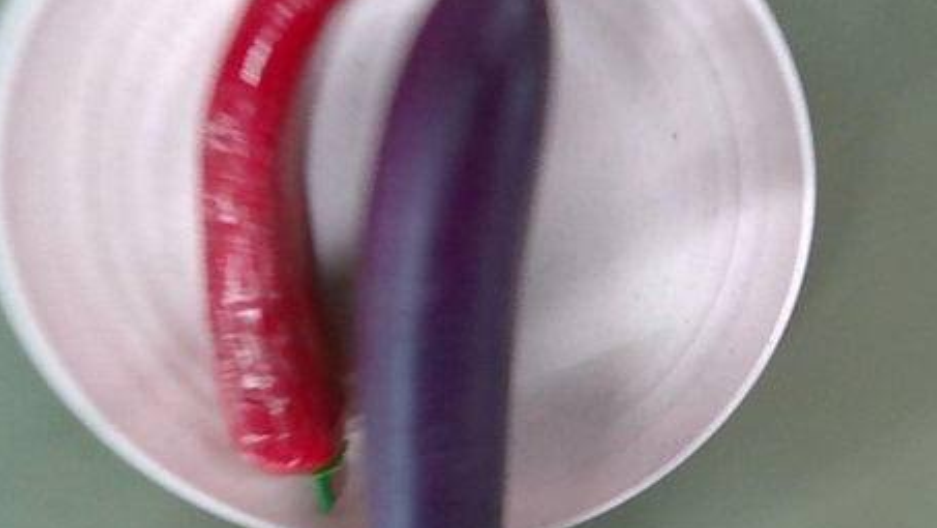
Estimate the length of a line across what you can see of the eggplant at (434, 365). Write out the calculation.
Real span ≈ 3.7 cm
Edge pixels: (356, 359), (509, 371)
Span in pixels = √((509 - 356)² + (371 - 359)²) = 153 px
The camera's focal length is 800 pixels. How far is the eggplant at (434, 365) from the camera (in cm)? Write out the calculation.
Distance = focal length · real span / span in pixels = 800 · 3.7 / 153 = 19.3 cm
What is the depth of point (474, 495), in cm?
20.1
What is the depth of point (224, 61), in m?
0.179
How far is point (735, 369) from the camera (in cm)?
23.6
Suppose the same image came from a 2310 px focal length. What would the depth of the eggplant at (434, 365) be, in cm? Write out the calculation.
Distance = focal length · real span / span in pixels = 2310 · 3.7 / 153 = 55.9 cm
